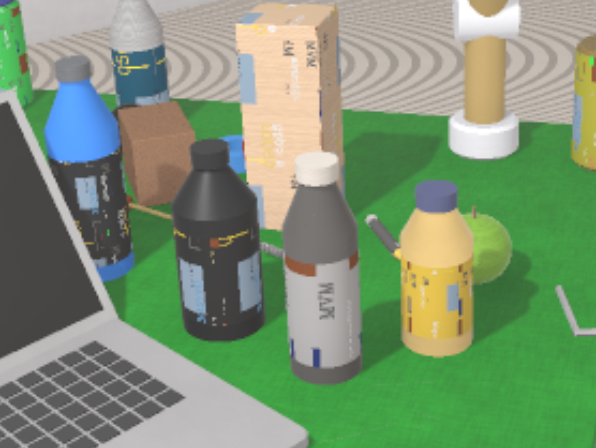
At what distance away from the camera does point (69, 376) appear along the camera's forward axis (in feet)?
2.880

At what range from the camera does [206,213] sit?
0.890m

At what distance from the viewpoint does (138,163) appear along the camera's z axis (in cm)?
114.1

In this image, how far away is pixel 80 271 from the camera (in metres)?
0.945

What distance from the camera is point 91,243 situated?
3.324 ft

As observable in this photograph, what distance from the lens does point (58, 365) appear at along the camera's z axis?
35.10 inches

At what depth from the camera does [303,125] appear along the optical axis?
1047 mm

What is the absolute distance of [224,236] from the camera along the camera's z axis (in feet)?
2.939
